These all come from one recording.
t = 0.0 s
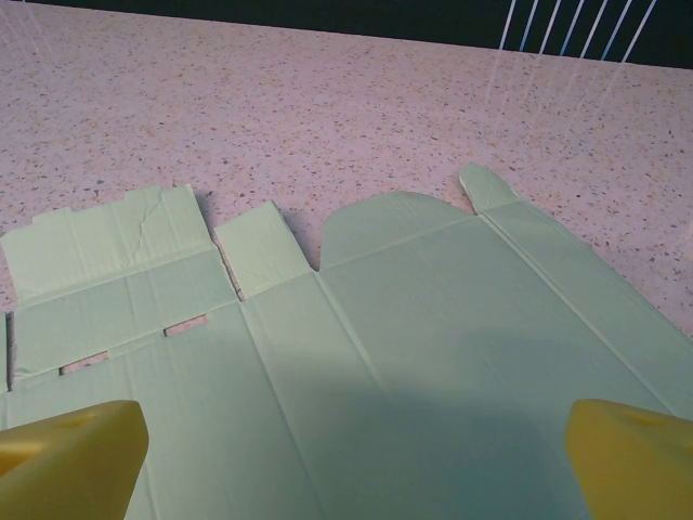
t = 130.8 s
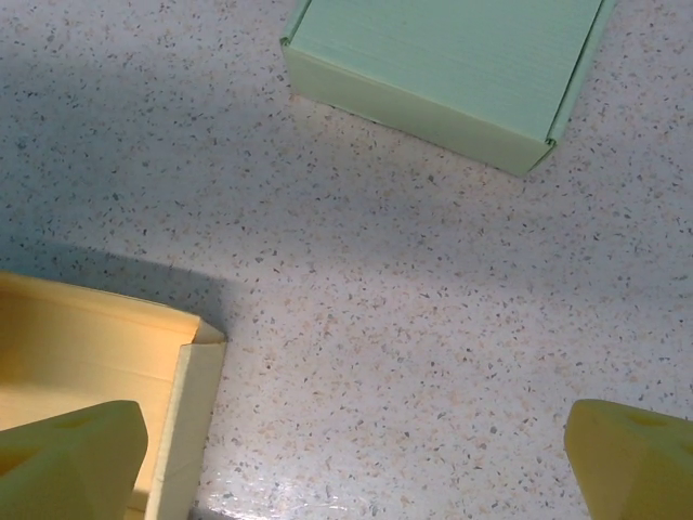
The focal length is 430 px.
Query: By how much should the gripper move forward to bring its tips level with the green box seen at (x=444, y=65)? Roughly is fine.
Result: 167 millimetres.
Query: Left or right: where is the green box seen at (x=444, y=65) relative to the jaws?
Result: Right.
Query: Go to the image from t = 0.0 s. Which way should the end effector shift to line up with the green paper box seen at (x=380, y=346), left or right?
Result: Right.
